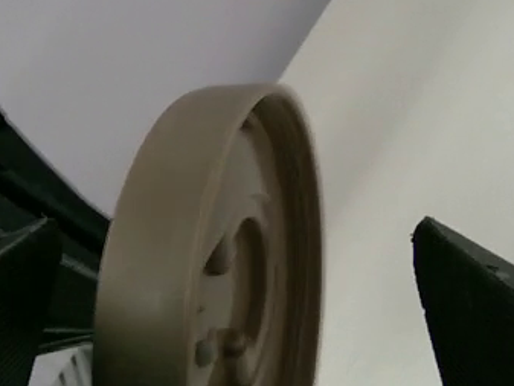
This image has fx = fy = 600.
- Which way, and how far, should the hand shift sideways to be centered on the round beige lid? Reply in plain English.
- 0.5 centimetres to the left.
